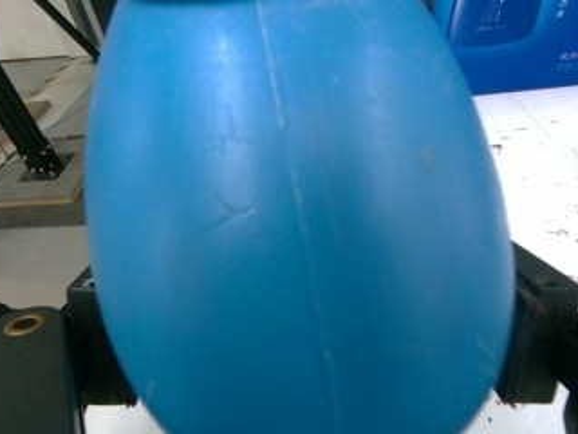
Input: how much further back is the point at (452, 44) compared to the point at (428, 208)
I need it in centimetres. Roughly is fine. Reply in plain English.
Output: The point at (452, 44) is more remote from the camera than the point at (428, 208) by 28 centimeters.
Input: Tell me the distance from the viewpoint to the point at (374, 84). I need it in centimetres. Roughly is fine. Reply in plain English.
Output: The camera sees the point at (374, 84) at a depth of 5 centimeters.
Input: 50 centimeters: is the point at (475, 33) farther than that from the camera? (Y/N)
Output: N
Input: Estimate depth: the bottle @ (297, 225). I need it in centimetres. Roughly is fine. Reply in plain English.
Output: The camera depth at the bottle @ (297, 225) is 5 centimeters.
